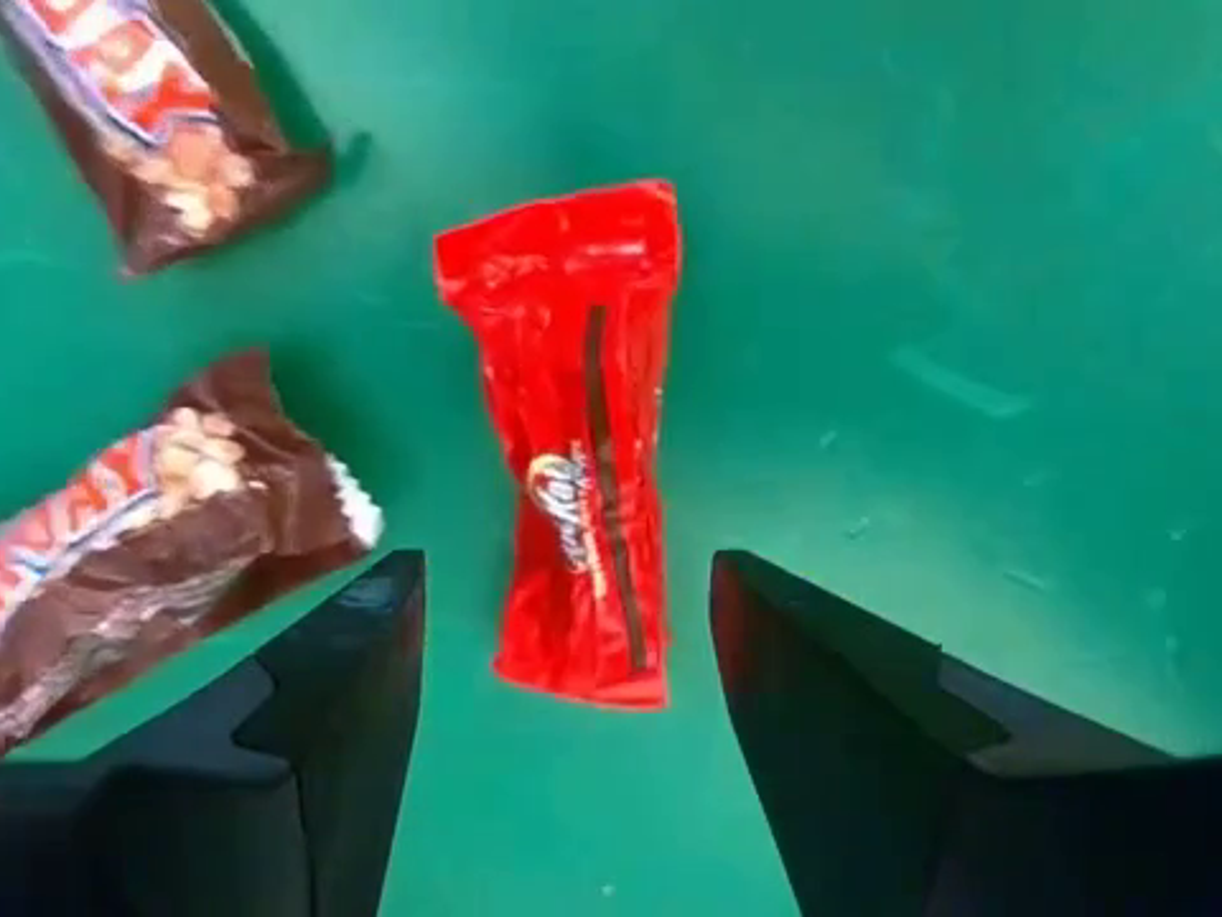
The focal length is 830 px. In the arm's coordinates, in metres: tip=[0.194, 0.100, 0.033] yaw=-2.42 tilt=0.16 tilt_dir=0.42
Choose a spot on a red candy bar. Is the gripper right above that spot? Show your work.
Red candy bar: at (581, 472)
Going straight down, the gripper lands at: (598, 539)
Error right in the picture ≈ -0.002 m
Error up in the picture ≈ 0.011 m
Picture right, in the arm's axes = (cos(yaw), sin(yaw)) = (cos(-2.42), sin(-2.42)) = (-0.751, -0.661)
Picture up, in the arm's axes = (-sin(yaw), cos(yaw)) = (0.661, -0.751)
Move = error right · picture right + error up · picture up = -0.002 · (-0.751, -0.661) + 0.011 · (0.661, -0.751) = (0.009, -0.007) m
Goal = tip + move = (0.194, 0.100) + (0.009, -0.007) = (0.203, 0.093) m
Length of the move = √(0.009² + (-0.007)²) = 0.011 m
Lined up (within 0.02 m)? 0.011 < 0.02, so yes
